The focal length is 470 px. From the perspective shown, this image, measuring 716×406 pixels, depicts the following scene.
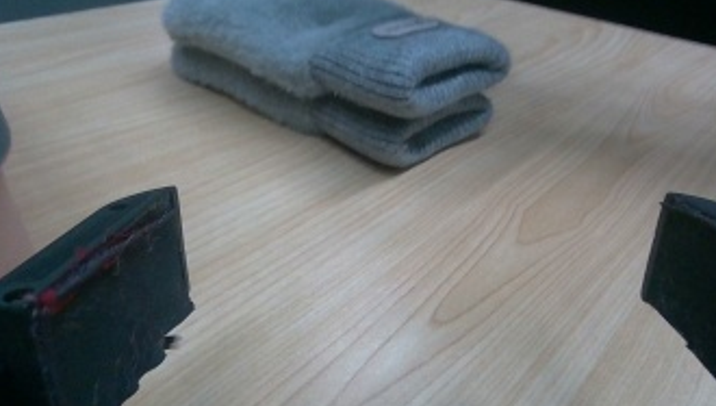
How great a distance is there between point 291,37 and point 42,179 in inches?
5.55

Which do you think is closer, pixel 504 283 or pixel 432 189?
pixel 504 283

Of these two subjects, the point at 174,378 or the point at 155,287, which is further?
the point at 174,378

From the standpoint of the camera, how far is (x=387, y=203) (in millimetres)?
219

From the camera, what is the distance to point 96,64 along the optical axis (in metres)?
0.35

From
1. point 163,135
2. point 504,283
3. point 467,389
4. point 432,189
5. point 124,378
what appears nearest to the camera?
point 124,378

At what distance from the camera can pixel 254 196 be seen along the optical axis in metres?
0.22

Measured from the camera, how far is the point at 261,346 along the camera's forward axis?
155mm

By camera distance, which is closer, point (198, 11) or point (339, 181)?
point (339, 181)

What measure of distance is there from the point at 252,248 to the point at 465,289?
0.09 metres

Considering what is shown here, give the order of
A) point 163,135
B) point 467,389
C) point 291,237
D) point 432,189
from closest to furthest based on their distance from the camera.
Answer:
point 467,389 → point 291,237 → point 432,189 → point 163,135

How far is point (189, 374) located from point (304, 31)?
181 millimetres

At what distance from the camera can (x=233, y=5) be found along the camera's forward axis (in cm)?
27.3

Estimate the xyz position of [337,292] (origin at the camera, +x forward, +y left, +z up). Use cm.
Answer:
(17.4, 0.7, -3.3)

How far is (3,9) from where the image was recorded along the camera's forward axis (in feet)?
4.46

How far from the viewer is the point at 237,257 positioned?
0.619ft

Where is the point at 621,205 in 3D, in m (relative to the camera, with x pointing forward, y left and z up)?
(0.220, -0.126, -0.001)

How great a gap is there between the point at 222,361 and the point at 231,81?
196 millimetres

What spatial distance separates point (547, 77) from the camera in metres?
0.35

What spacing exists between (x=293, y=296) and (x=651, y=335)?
12.5cm

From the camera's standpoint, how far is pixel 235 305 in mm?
169

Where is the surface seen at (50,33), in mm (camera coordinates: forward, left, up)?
(409, 266, 147)

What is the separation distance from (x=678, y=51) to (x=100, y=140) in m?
0.46
